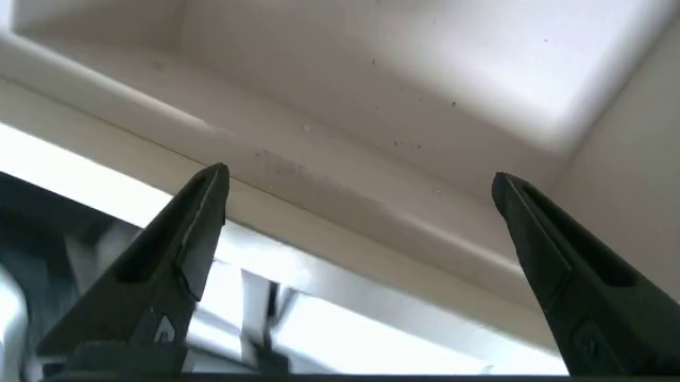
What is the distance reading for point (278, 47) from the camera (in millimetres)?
267

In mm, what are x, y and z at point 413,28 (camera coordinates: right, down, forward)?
(57, -124, 264)

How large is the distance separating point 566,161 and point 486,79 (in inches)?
3.85

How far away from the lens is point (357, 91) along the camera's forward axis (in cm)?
28.1

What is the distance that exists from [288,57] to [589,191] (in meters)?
0.247

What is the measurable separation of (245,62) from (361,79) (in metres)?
0.091

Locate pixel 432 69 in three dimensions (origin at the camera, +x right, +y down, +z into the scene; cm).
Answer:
(7.4, -9.6, 27.4)

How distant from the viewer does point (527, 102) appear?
10.92 inches

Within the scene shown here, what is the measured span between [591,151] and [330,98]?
0.680 feet

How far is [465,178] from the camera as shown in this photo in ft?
0.973

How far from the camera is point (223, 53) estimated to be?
0.869ft

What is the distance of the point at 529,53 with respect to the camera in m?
0.265

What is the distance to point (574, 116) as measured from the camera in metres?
0.276

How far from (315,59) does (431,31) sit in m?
0.092

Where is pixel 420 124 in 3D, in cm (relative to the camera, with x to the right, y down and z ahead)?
(6.7, -5.4, 28.8)

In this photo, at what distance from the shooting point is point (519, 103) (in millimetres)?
278

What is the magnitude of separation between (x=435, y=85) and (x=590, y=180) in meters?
0.136

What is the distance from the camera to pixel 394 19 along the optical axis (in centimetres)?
26.2
